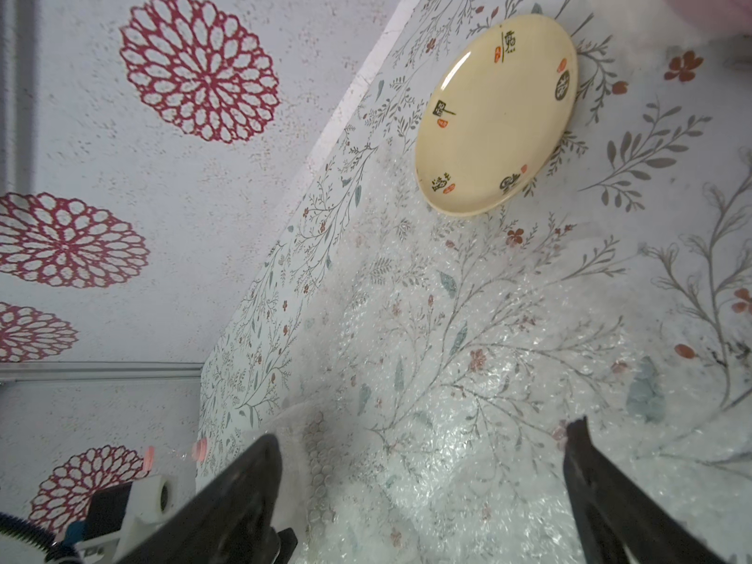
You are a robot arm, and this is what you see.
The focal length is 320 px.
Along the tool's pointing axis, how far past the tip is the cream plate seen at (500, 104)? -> 24 cm
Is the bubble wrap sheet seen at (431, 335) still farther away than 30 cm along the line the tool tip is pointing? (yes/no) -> no
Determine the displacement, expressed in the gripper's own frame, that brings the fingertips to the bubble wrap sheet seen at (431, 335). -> right: 1 cm, down: 8 cm and forward: 17 cm
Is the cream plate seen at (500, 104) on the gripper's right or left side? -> right
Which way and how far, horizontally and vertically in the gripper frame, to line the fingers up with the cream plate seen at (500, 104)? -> right: 6 cm and up: 9 cm
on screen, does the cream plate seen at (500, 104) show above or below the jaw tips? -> above
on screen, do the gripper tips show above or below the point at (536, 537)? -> above
